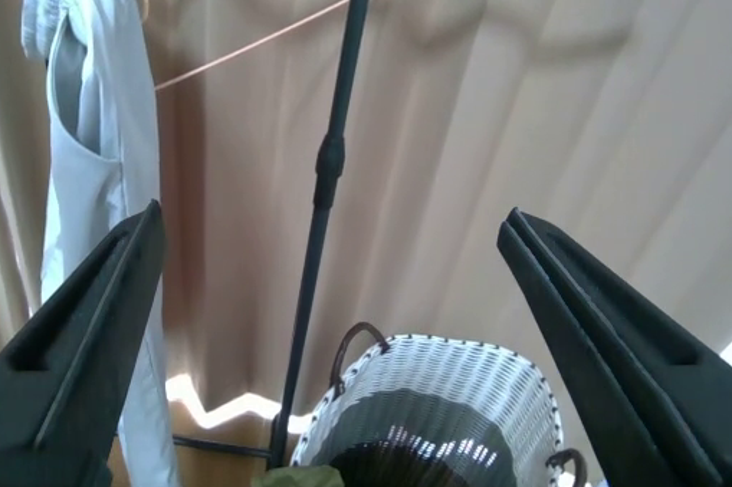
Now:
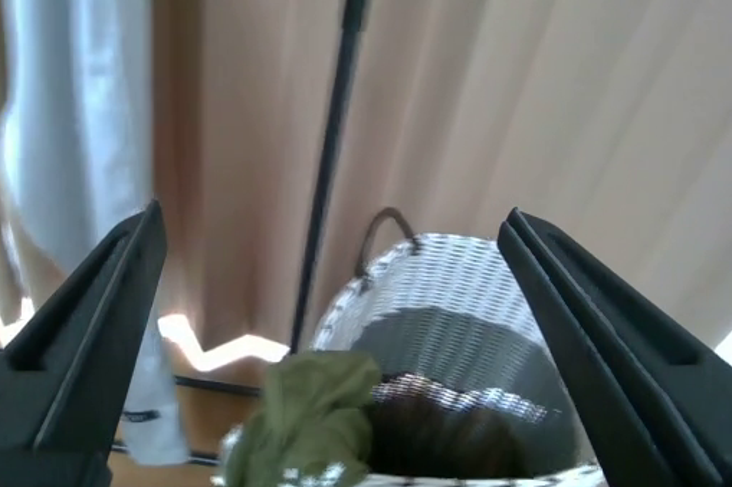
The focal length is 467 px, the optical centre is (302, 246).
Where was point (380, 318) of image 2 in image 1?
[357, 402]
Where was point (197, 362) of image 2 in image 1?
[201, 420]
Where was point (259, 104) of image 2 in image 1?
[255, 222]
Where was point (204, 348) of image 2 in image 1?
[207, 409]
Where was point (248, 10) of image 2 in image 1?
[245, 156]
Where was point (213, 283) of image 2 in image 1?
[215, 356]
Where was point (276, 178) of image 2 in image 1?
[270, 277]
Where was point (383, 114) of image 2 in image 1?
[359, 235]
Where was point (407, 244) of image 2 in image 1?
[378, 348]
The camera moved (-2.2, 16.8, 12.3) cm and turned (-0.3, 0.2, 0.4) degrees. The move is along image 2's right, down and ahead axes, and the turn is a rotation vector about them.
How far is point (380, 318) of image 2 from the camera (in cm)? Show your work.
In image 1: (357, 402)
Lens distortion: small
Without the rotation = (357, 402) rotated by (0.3, -0.2, -0.4) degrees = (356, 399)
Parallax in y = 399 - 318 = 81 px
Pixels from centre = 399 - 246 = 153 px
Depth = (focal length × move down - pixels from centre × move ahead) / parallax = (467 × 16.8 - 153 × 12.3) / 81 = (7845.6 - 1881.9) / 81 = 5963.7 / 81 = 73.6 cm
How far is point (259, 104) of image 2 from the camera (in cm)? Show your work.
In image 1: (255, 222)
Lens distortion: small
Without the rotation = (255, 222) rotated by (0.3, -0.2, -0.4) degrees = (253, 220)
Parallax in y = 220 - 104 = 116 px
Pixels from centre = 220 - 246 = -26 px
Depth = (focal length × move down - pixels from centre × move ahead) / parallax = (467 × 16.8 - (-26) × 12.3) / 116 = (7845.6 - (-319.8)) / 116 = 8165.4 / 116 = 70.4 cm
